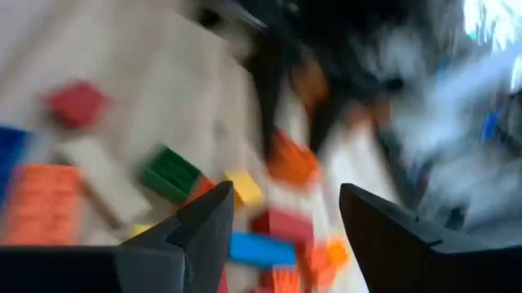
What lateral correction lines the TCP up with the red block near (78, 102)? Reply in plain English.
159 mm left, approximately.
How deep is the red block near (78, 102) relative to the fingertips, in the gripper's pointing direction? Reply in plain English.
Roughly 112 mm ahead of the tips.
To reach the blue block near (258, 251), how far do I go left or right, up or down, forward or back? Reply in plain English.
Estimate: 17 mm left, 118 mm down and 99 mm forward.
